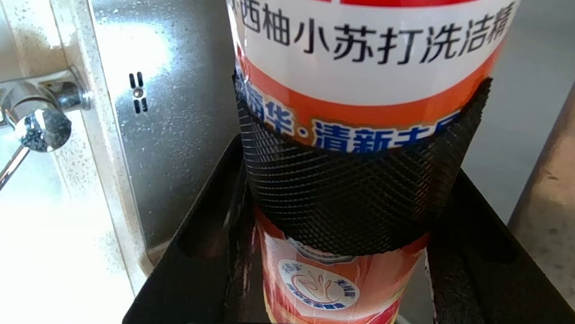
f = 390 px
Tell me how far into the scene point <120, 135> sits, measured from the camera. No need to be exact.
0.46 metres.

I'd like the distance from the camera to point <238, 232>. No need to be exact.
0.10 metres.

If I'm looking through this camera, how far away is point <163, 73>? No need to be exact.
0.45 metres.

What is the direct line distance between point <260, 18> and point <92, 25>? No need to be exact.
0.39 metres.

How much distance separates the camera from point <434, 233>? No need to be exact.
0.10 metres.

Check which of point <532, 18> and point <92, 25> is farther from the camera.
Point <92, 25>.

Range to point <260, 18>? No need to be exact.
0.06 metres.

